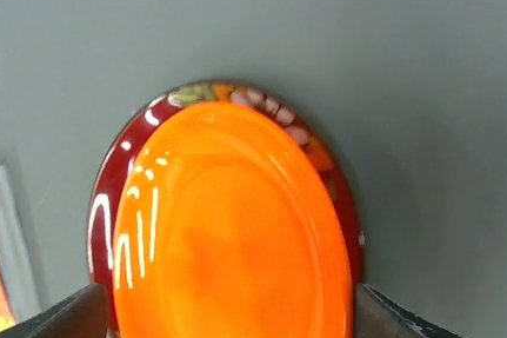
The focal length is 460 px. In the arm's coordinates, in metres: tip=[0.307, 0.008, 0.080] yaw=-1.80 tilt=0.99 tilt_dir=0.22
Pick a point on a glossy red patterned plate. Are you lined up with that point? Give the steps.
Glossy red patterned plate: pixel (104, 199)
Spot straight below the gripper: (280, 282)
Error right in the image: about -0.100 m
Error up in the image: about 0.034 m
Image right, in the arm's axes = (cos(yaw), sin(yaw)) = (cos(-1.80), sin(-1.80)) = (-0.227, -0.974)
Image up, in the arm's axes = (-sin(yaw), cos(yaw)) = (0.974, -0.227)
Move = error right * image right + error up * image up = -0.100 * (-0.227, -0.974) + 0.034 * (0.974, -0.227) = (0.056, 0.090) m
New position = tip + move = (0.307, 0.008) + (0.056, 0.090) = (0.363, 0.098) m
Distance to move = sqrt(0.056^2 + 0.090^2) = 0.106 m
Lined up (within 0.02 m)? 0.106 >= 0.02, so no
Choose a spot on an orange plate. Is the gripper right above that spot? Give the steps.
Orange plate: pixel (234, 287)
Spot straight below the gripper: (280, 282)
Error right in the image: about -0.022 m
Error up in the image: about -0.004 m
Image right, in the arm's axes = (cos(yaw), sin(yaw)) = (cos(-1.80), sin(-1.80)) = (-0.227, -0.974)
Image up, in the arm's axes = (-sin(yaw), cos(yaw)) = (0.974, -0.227)
Move = error right * image right + error up * image up = -0.022 * (-0.227, -0.974) + (-0.004) * (0.974, -0.227) = (0.001, 0.022) m
New position = tip + move = (0.307, 0.008) + (0.001, 0.022) = (0.308, 0.030) m
Distance to move = sqrt(0.001^2 + 0.022^2) = 0.022 m
Lined up (within 0.02 m)? 0.022 >= 0.02, so no
